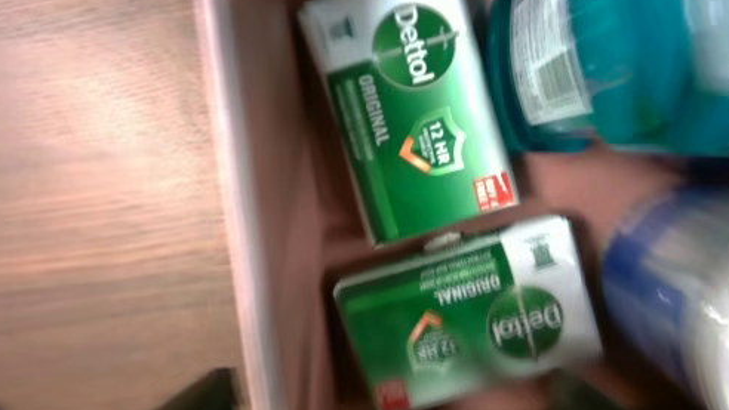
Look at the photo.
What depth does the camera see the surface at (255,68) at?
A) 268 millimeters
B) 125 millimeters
B

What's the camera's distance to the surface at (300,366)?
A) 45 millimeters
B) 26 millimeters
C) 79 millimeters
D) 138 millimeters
D

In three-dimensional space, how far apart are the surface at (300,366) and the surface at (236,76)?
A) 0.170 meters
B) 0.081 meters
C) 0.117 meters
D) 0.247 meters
B

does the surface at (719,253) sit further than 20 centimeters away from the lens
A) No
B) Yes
A

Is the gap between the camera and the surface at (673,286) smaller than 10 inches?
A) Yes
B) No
A

